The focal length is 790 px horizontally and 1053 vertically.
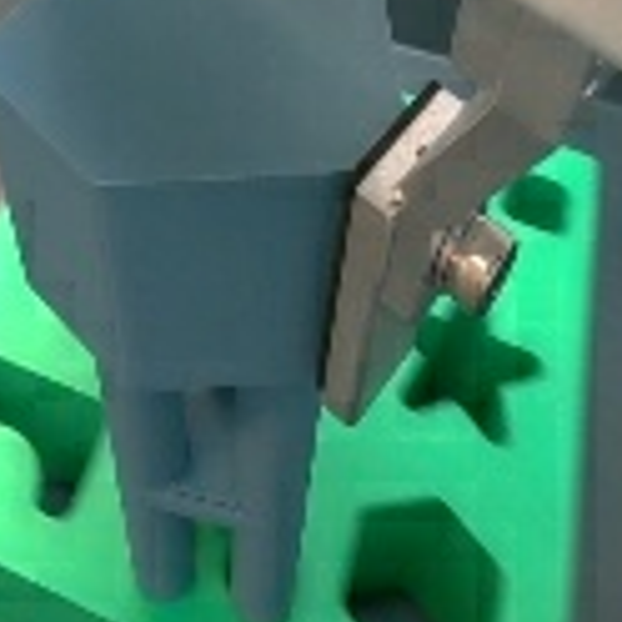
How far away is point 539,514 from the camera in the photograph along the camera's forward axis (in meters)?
0.268

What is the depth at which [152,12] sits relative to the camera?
0.135 m

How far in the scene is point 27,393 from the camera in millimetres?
273

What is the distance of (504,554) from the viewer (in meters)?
0.258

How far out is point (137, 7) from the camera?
135 mm

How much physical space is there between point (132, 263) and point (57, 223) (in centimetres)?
1.6

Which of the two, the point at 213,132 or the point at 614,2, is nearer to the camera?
the point at 614,2

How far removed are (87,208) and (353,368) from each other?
0.049m

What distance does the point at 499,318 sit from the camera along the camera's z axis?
1.019 feet

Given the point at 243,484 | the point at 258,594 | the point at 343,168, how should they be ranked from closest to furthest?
the point at 343,168, the point at 243,484, the point at 258,594

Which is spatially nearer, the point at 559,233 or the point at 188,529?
the point at 188,529

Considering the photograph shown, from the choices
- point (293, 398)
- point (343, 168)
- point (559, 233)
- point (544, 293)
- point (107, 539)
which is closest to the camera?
point (343, 168)

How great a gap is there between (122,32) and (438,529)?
7.11 inches

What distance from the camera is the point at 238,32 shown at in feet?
0.442

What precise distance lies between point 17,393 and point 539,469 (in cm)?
18.4

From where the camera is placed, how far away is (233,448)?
187 mm

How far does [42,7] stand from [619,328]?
319 millimetres

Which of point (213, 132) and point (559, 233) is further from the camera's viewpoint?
point (559, 233)

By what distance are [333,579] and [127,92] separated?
152mm

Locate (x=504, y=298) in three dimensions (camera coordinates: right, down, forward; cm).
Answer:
(7.2, -0.3, 31.6)

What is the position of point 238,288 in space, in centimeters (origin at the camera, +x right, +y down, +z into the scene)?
(-1.2, -0.3, 13.1)

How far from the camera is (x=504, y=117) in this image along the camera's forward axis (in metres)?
0.103

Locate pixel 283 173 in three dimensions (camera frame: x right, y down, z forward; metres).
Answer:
(-0.004, -0.015, 0.118)
